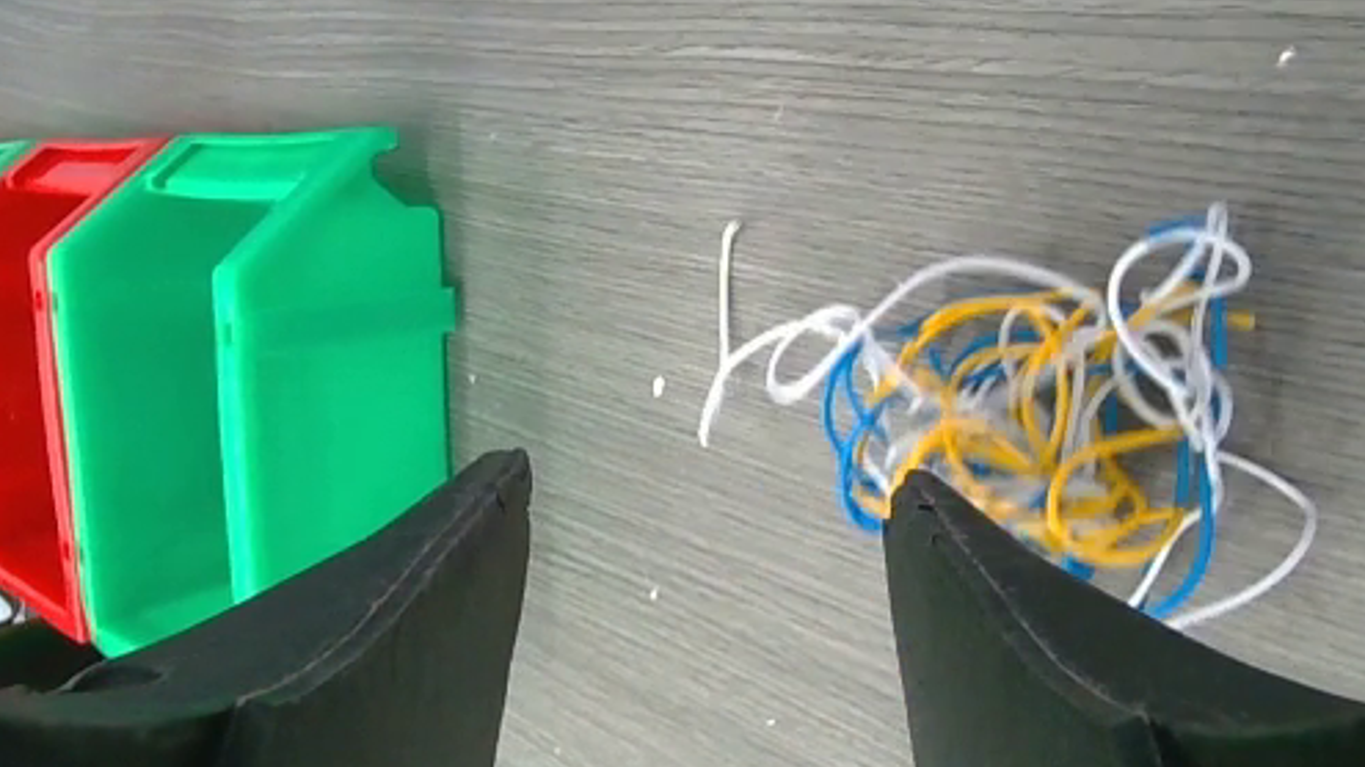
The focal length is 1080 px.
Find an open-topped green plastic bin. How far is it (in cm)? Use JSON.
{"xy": [252, 304], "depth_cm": 28.9}
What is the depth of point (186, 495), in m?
0.390
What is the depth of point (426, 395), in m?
0.351
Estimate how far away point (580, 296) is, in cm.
31.4
